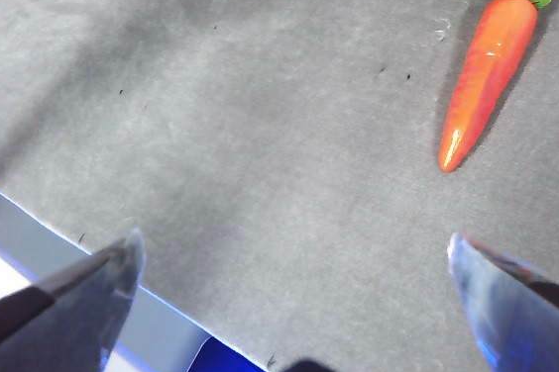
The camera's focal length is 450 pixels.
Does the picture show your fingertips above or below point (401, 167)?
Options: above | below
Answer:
below
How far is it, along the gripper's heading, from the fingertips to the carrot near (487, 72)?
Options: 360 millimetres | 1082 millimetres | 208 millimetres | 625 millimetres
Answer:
208 millimetres
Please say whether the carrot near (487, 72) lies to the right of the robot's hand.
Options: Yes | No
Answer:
Yes
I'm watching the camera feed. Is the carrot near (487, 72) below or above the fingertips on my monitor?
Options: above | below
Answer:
above
